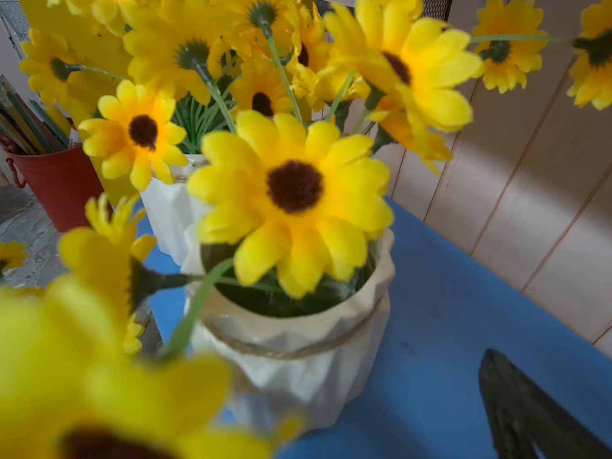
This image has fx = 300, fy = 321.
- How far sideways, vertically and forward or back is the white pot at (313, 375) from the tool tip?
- 0.009 m to the left, 0.010 m down and 0.005 m forward.
